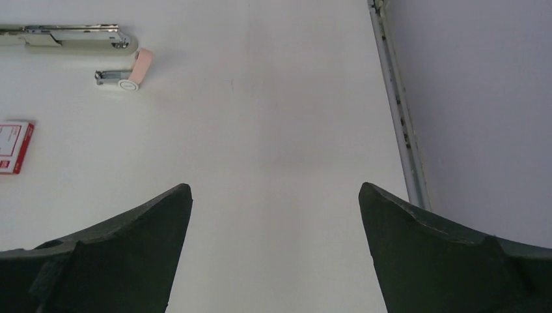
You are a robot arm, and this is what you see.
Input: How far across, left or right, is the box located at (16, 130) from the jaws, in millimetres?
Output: 341 mm to the left
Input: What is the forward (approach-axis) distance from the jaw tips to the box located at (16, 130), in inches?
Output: approximately 6.9 in
